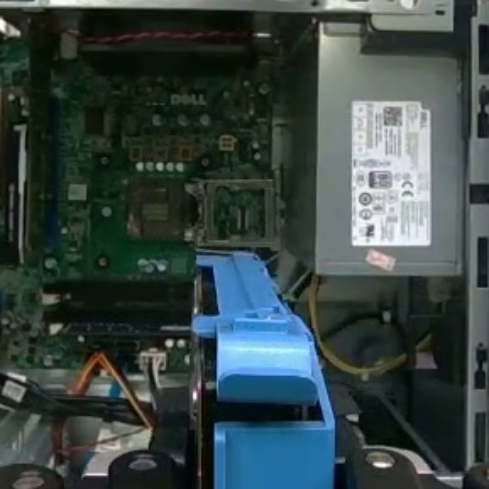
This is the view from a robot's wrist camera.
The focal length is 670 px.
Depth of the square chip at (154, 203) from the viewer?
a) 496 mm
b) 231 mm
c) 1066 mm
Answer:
a)
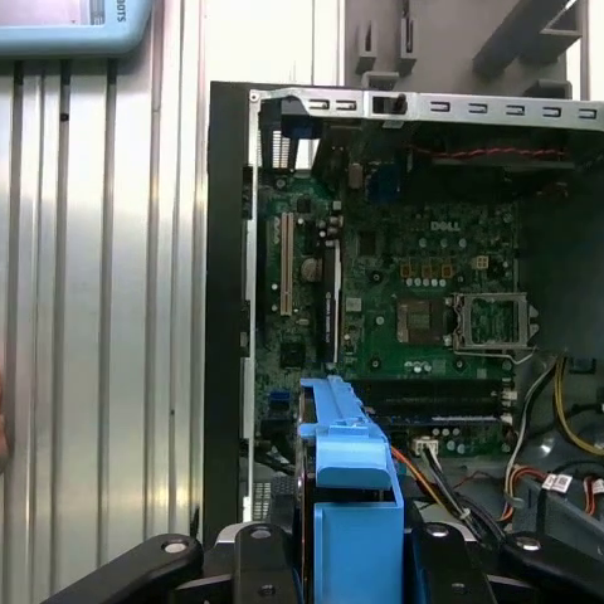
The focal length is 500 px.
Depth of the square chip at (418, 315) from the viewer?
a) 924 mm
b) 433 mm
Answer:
b)
